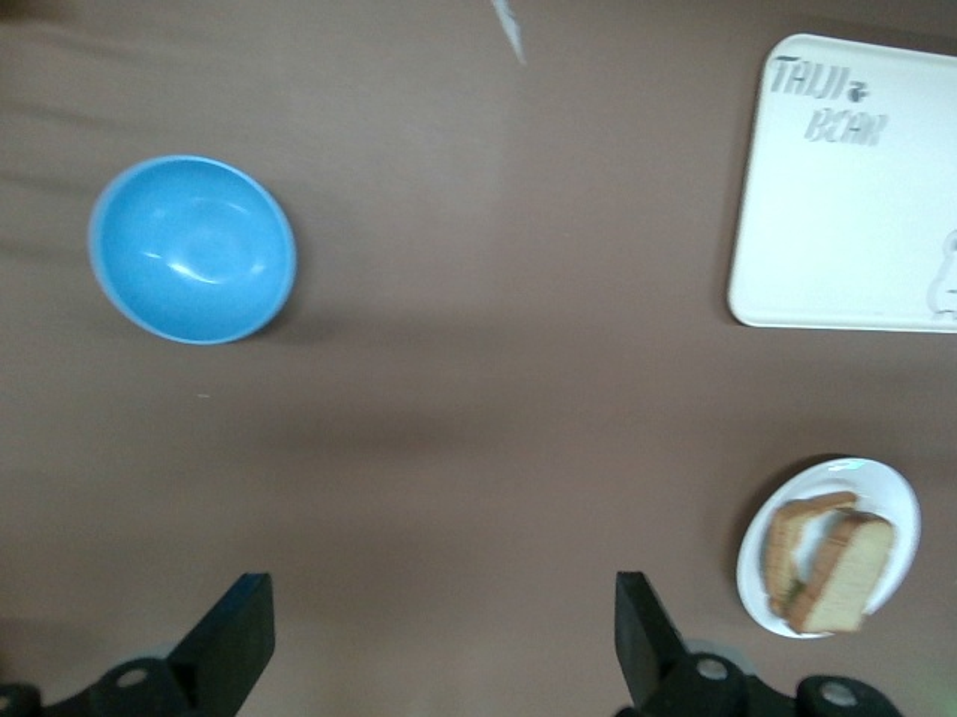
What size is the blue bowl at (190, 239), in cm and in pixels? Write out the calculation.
Real span ≈ 13.5 cm
Edge pixels: (192, 157), (192, 342)
Span in the image = 342 - 157 = 185 px
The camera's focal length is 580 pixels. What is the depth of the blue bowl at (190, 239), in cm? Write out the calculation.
Distance = focal length · real span / span in the image = 580 · 13.5 / 185 = 42.3 cm
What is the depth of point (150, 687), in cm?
10.0
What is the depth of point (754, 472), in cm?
62.6
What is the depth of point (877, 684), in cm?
75.0
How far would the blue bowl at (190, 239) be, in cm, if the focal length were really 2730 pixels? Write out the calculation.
Distance = focal length · real span / span in the image = 2730 · 13.5 / 185 = 199.2 cm
